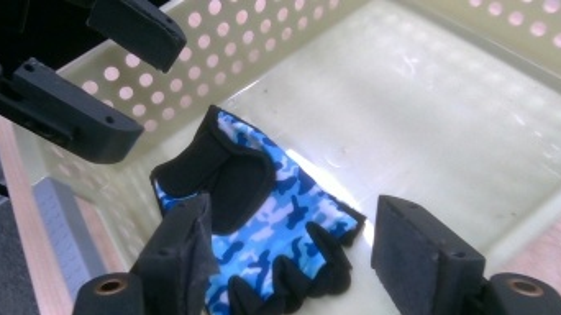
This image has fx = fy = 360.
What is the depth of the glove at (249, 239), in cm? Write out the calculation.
Physical span ≈ 11.8 cm
Edges: (161, 166), (319, 296)
Span in the image = sqrt((319 - 161)^2 + (296 - 166)^2) = 205 px
Depth = focal length * physical span / span in the image = 360 * 11.8 / 205 = 20.7 cm
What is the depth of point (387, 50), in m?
0.256
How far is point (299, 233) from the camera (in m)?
0.187
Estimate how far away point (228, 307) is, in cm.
17.9
